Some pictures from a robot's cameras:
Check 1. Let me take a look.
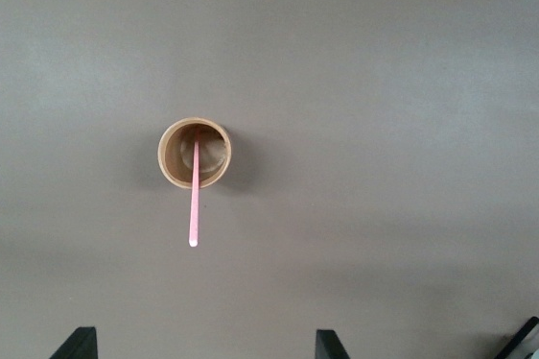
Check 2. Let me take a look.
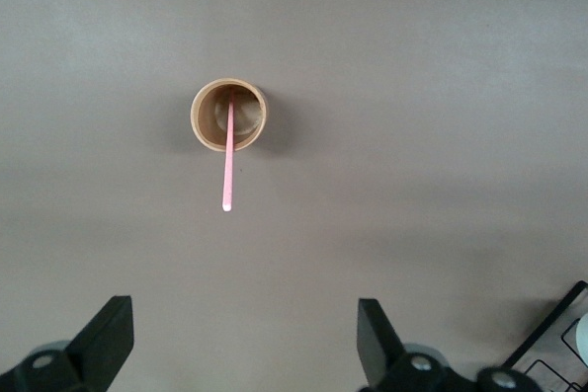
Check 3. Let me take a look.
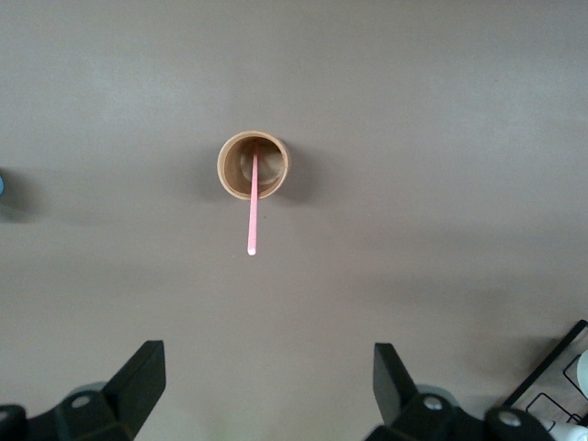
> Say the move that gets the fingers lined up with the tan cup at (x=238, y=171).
66 millimeters left, 91 millimeters up.
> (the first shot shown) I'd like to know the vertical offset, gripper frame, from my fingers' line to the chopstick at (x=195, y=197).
39 millimeters up.
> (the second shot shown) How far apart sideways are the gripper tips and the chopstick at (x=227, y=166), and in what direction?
33 millimeters left.
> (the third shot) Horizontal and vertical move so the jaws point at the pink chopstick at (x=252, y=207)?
34 millimeters left, 49 millimeters up.
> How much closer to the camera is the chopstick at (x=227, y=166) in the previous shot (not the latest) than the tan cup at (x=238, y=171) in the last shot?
116 millimeters.
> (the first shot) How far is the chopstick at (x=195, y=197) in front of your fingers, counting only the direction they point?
Roughly 236 millimeters.
